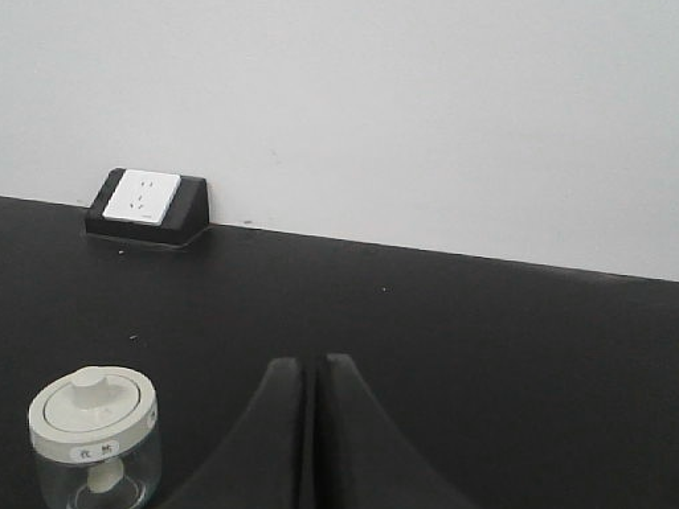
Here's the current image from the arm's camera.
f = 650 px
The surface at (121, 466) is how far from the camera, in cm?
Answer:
~41.1 cm
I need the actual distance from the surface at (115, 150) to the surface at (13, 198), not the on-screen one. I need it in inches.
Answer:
~8.4 in
